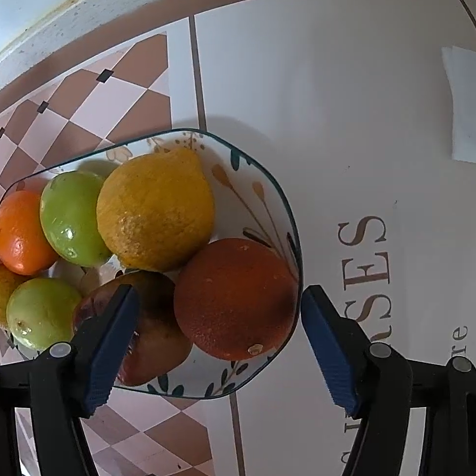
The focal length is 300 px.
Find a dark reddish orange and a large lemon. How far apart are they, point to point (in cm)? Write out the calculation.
Dark reddish orange: pixel (235, 298), depth ≈ 11.3 cm
Large lemon: pixel (154, 210), depth ≈ 12.9 cm
Gap in the image plane ≈ 4.8 cm
Depth gap = 12.9 − 11.3 = 1.6 cm
Distance = √(gap in the image plane² + depth gap²) = √(4.8² + 1.6²) = 5.1 cm
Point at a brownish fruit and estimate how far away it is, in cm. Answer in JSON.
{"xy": [152, 335], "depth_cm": 13.0}
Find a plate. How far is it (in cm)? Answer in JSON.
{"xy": [278, 194], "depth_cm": 14.6}
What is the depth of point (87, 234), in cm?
15.9
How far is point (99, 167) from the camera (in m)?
0.190
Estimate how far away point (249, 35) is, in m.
0.188
